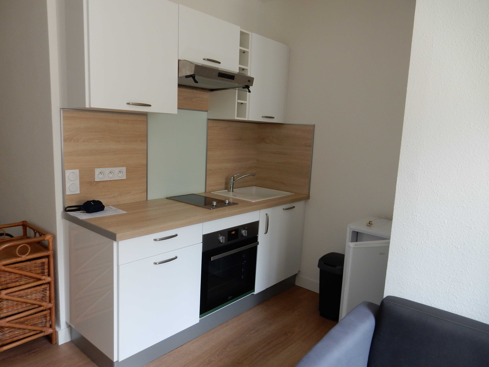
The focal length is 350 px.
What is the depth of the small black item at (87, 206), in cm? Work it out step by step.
Edges: (65, 211), (103, 204)
Physical size ≈ 25.2 cm
Apparent size = √((103 - 65)² + (211 - 204)²) = 39 px
Depth = focal length × physical size / apparent size = 350 × 25.2 / 39 = 226.2 cm
